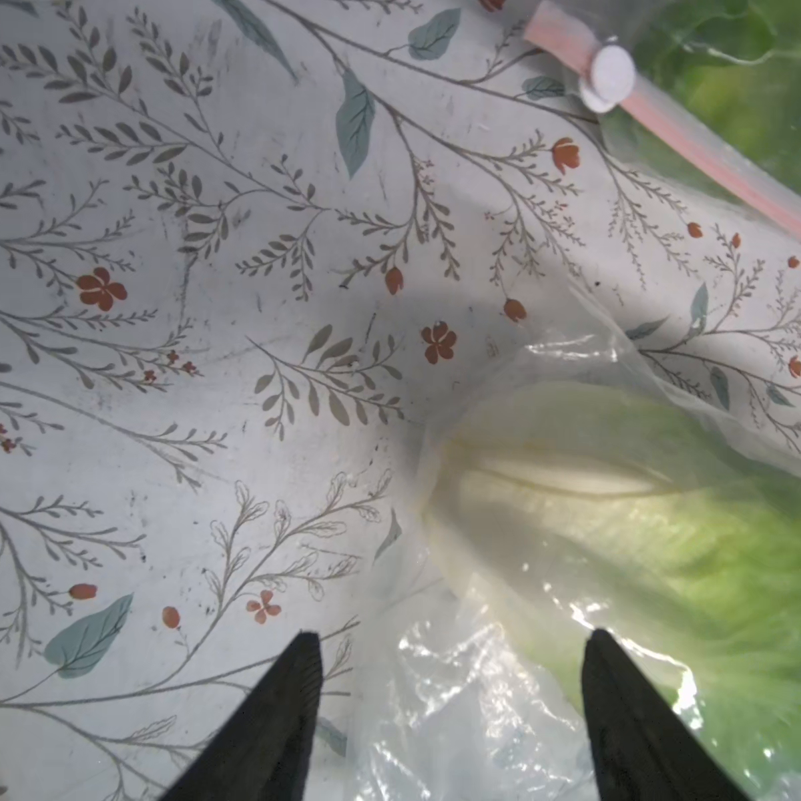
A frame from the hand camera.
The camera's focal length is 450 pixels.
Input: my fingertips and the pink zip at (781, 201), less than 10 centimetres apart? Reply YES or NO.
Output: NO
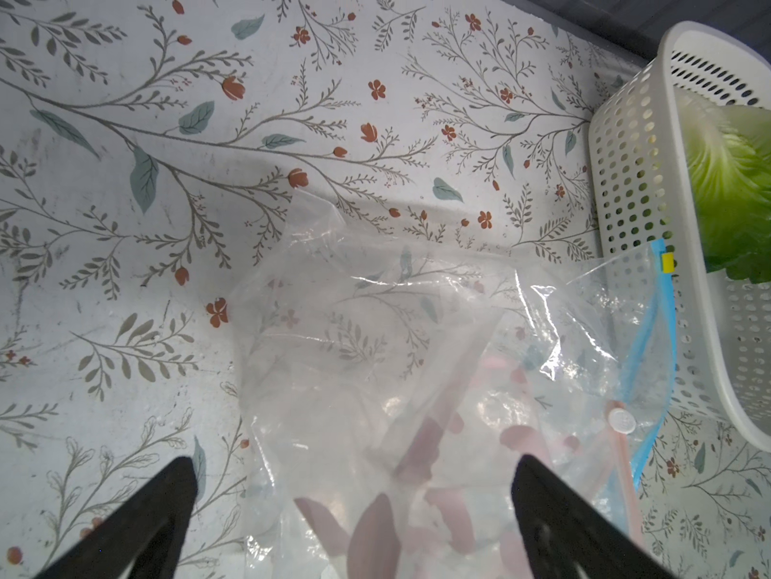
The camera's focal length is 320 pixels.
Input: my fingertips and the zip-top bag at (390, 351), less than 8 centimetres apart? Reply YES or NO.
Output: NO
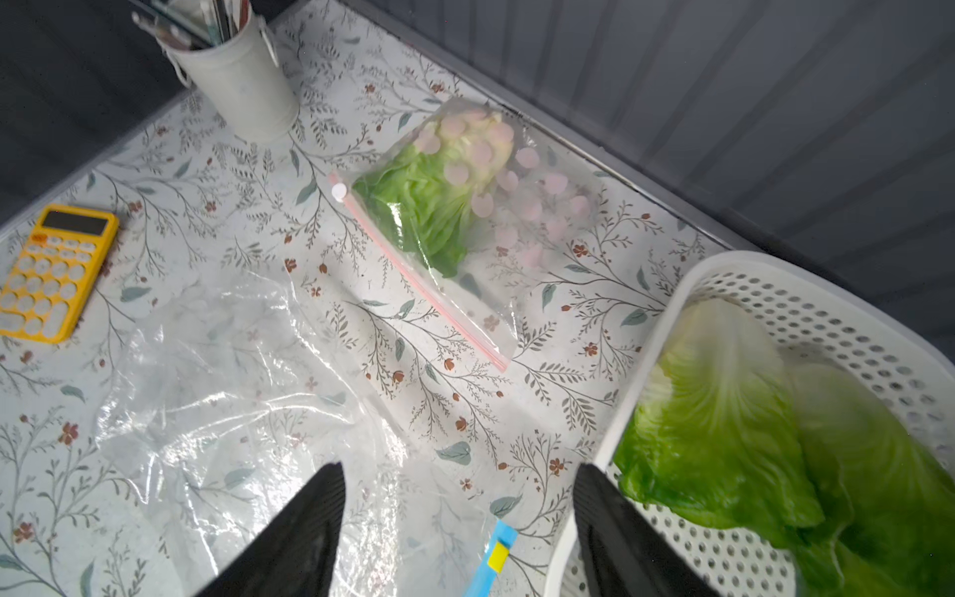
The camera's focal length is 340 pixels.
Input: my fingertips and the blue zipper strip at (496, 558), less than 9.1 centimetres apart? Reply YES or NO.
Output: NO
